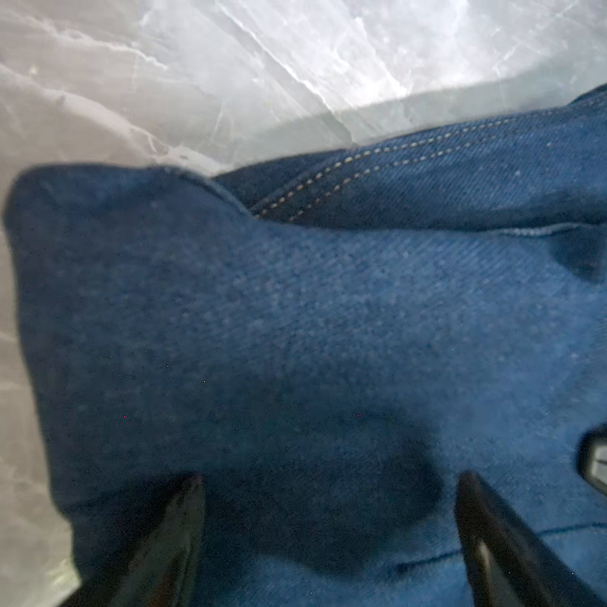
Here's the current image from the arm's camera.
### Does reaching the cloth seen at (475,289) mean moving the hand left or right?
Should be right.

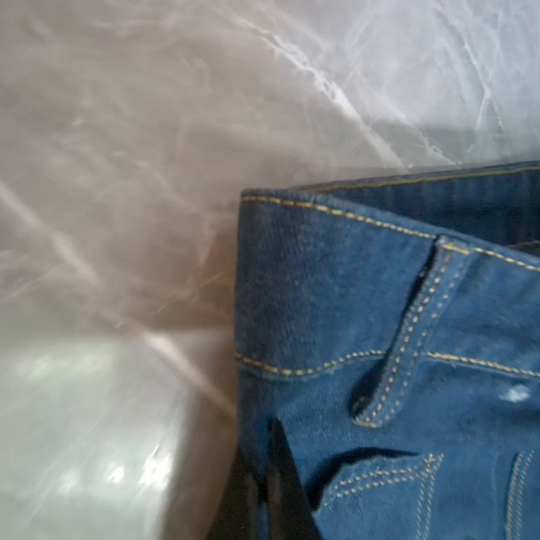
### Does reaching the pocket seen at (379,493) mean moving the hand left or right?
Should be right.

